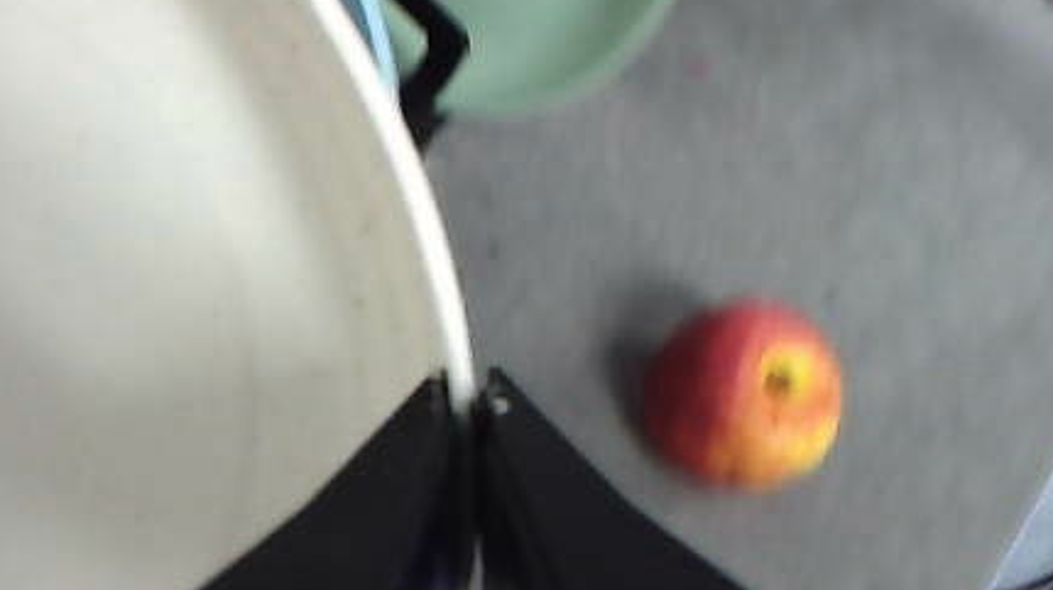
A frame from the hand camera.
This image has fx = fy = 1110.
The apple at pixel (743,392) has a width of 7.8 cm.
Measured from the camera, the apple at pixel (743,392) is 41.7 cm away.
